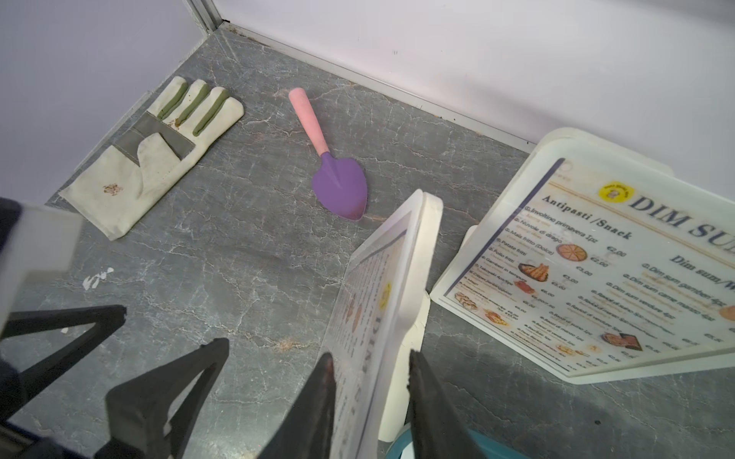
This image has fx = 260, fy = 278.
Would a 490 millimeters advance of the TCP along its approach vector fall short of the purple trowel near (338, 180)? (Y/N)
N
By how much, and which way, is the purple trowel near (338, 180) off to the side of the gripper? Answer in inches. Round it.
left: 2 inches
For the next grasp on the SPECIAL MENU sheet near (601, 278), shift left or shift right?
right
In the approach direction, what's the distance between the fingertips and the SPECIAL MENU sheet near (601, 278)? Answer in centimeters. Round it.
7 centimeters
